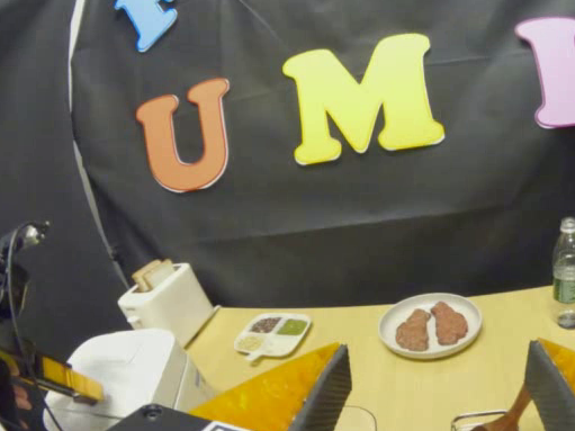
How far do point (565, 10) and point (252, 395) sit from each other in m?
0.993

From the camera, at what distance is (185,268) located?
909mm

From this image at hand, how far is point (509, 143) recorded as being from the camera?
67.1cm

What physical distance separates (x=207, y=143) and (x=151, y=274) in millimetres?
395

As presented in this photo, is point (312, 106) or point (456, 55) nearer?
point (456, 55)

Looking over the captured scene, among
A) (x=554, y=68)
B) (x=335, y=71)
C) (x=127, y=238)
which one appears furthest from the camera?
(x=127, y=238)

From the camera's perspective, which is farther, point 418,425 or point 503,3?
point 503,3

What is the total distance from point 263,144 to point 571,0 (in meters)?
0.887

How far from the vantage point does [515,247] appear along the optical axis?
713 mm

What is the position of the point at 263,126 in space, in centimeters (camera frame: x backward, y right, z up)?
(-89.7, -7.1, 24.8)

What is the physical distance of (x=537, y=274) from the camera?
2.316 ft

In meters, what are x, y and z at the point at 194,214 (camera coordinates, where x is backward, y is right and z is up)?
(-0.997, -0.269, 0.002)

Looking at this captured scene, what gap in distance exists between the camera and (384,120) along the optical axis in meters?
0.793

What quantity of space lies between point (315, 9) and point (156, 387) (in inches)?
37.16

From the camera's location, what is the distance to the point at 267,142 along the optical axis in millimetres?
903

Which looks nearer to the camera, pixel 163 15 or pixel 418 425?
pixel 418 425

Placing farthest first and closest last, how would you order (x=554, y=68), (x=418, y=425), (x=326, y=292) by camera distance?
(x=326, y=292) > (x=554, y=68) > (x=418, y=425)

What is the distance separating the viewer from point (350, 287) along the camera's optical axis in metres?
0.894

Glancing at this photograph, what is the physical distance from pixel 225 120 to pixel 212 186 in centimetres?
19.5

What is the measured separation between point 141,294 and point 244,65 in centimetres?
67.4

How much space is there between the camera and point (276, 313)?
0.850 meters

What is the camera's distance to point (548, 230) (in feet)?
2.210

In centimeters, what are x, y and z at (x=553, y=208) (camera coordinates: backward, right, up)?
(-65.9, 59.6, 1.6)
